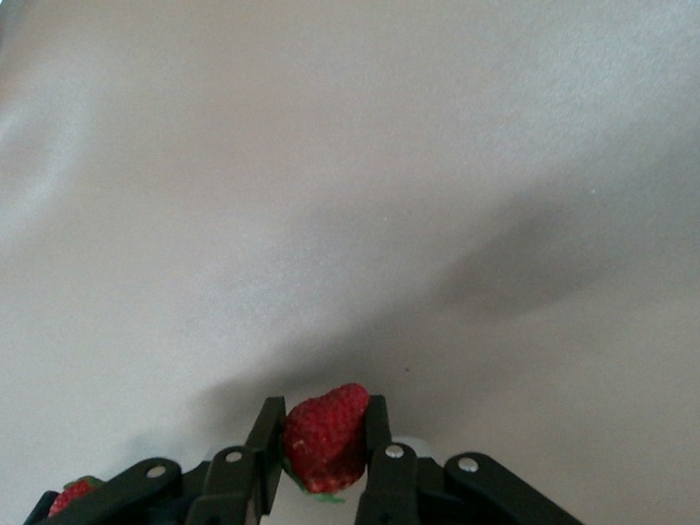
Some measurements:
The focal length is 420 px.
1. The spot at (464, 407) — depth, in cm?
Roughly 23.7cm.
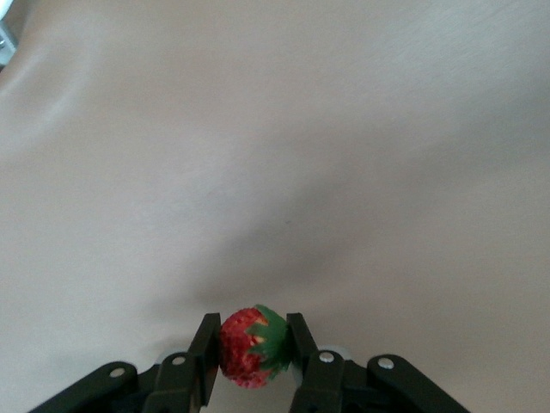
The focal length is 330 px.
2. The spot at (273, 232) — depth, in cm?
Roughly 33.4cm.
